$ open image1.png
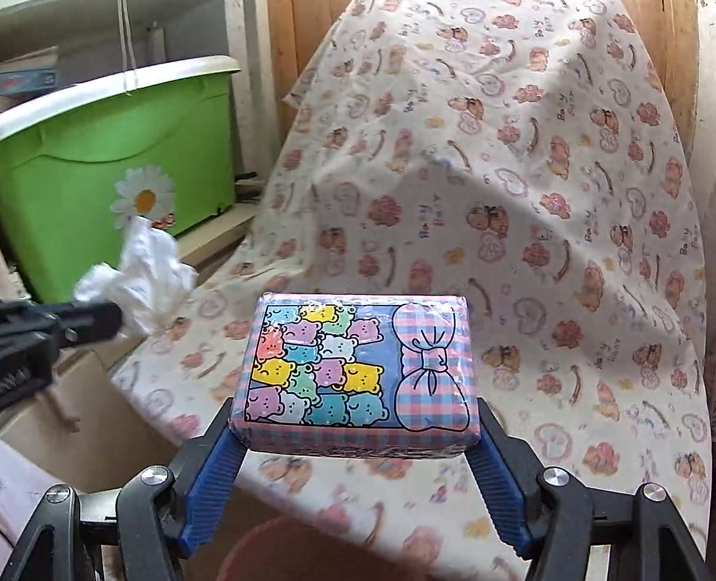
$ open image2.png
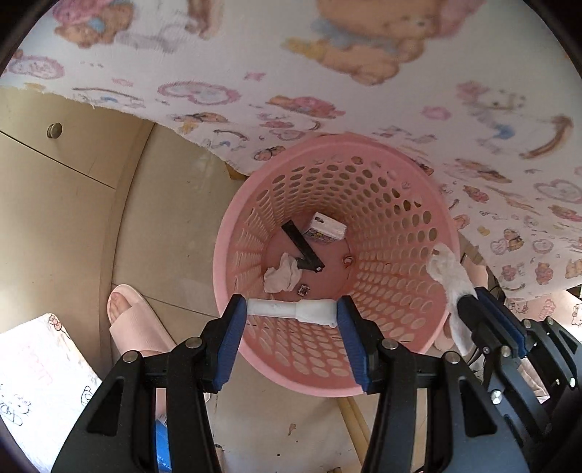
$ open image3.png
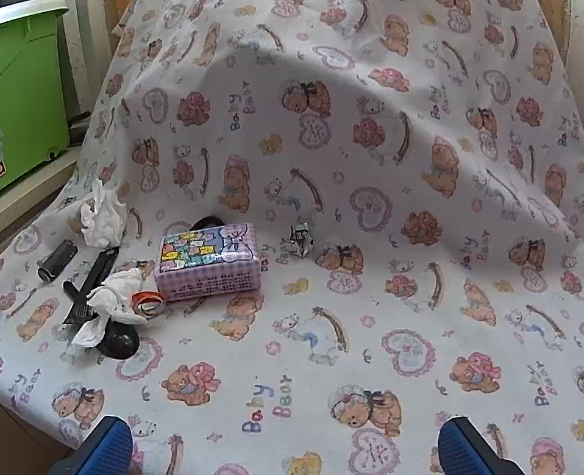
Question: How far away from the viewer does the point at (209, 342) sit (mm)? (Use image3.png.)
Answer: It's roughly 219 millimeters from the lens.

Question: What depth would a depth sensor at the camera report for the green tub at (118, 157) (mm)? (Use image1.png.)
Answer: Roughly 377 millimeters.

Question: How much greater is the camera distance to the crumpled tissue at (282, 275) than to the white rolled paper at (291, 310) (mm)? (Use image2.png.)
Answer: Roughly 246 millimeters.

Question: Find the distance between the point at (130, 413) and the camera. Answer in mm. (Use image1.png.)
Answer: Around 438 millimeters.

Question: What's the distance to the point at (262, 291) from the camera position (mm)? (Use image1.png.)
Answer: The depth is 374 millimeters.

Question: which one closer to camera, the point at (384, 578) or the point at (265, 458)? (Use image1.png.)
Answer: Pretty sure it's the point at (265, 458).

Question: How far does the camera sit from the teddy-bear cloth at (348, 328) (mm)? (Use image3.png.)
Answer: The camera is 226 millimeters from the teddy-bear cloth at (348, 328).

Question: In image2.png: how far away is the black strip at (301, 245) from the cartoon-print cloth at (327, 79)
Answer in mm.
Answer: About 323 millimeters.

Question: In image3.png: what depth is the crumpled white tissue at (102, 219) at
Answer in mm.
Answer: It's about 290 millimeters away.

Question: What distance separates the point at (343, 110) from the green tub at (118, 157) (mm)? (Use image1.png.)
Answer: That's roughly 297 millimeters.

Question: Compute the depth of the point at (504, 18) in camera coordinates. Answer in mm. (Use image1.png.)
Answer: The camera is 332 millimeters from the point at (504, 18).

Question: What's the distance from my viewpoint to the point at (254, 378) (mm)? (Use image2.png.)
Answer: Estimated at 370 millimeters.

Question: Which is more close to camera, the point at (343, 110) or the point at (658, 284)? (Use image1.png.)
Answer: Should be the point at (658, 284).

